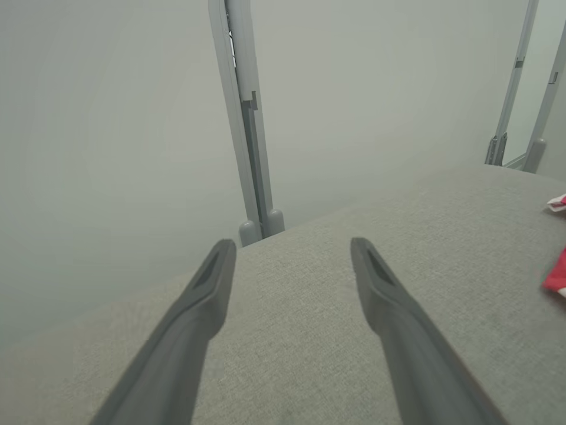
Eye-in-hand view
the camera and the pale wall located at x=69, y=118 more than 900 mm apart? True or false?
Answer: False.
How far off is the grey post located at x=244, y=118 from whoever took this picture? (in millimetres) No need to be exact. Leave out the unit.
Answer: 580
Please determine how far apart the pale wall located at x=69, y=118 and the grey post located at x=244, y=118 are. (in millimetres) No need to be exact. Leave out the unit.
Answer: 282
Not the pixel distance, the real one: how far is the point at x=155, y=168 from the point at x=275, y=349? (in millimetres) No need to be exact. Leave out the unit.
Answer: 412
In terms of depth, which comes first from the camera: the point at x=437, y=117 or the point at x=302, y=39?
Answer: point at x=302, y=39
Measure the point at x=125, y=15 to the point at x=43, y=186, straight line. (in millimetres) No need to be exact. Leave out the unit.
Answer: 276
